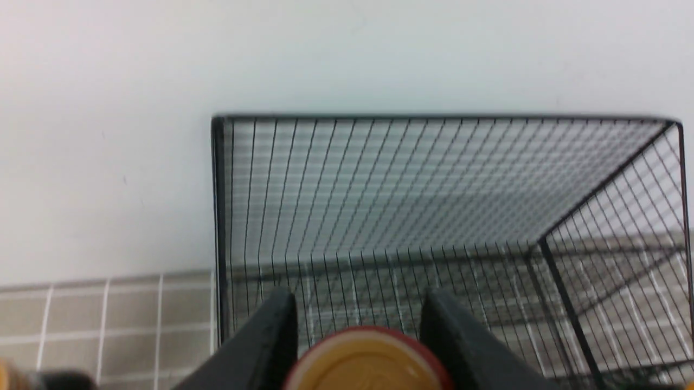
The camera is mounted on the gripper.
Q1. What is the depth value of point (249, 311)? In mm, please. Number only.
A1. 489

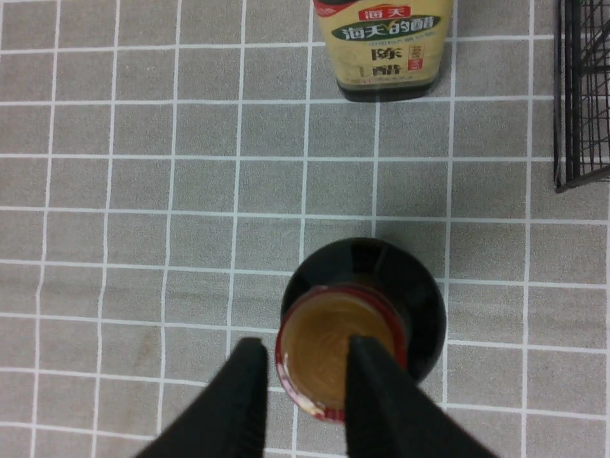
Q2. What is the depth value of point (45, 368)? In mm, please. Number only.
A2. 416

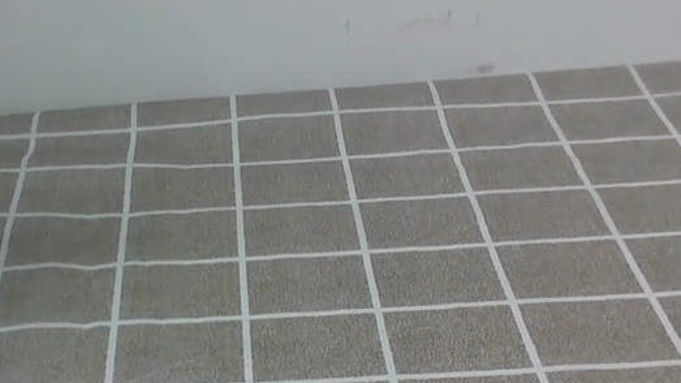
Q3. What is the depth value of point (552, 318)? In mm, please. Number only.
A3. 430

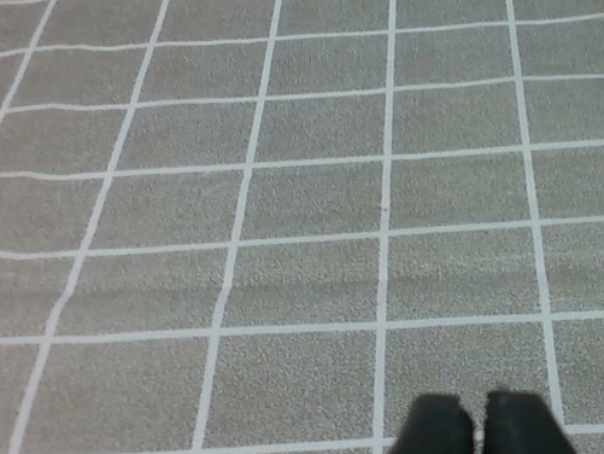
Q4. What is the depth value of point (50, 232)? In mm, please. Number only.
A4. 367

